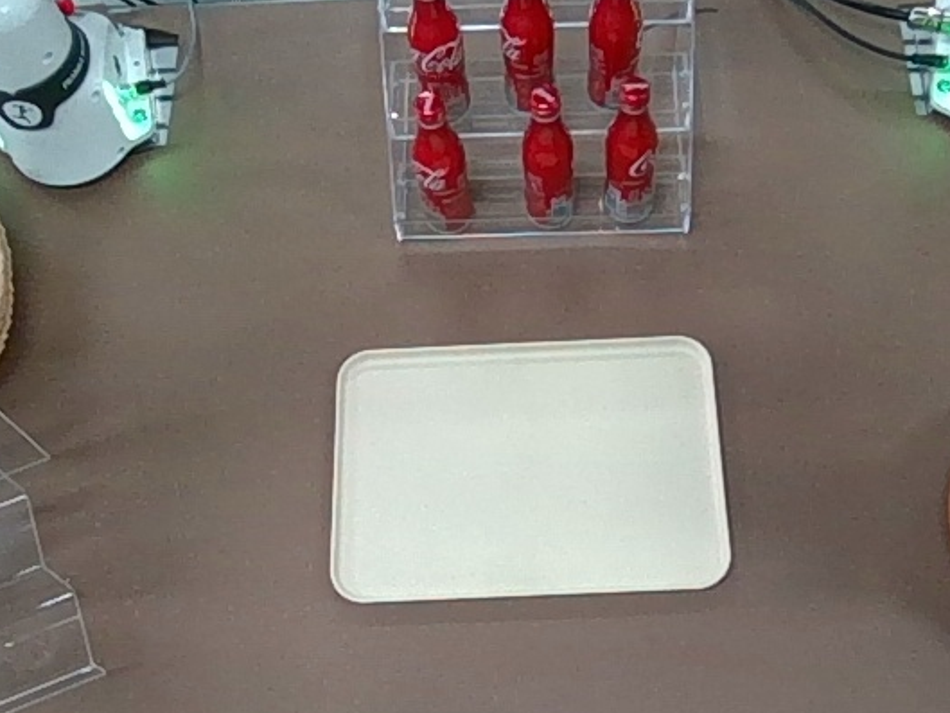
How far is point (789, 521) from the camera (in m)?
1.114
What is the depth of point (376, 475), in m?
1.150
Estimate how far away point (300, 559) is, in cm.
112.6
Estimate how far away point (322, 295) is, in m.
1.237
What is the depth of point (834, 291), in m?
1.207
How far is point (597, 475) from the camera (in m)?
1.141
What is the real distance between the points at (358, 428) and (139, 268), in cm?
31.4
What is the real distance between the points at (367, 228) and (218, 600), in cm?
42.5
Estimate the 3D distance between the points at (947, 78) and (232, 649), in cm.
94.6
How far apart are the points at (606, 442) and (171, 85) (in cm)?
66.1
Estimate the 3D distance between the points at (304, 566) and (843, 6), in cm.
86.3
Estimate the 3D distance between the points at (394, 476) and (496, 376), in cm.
14.6
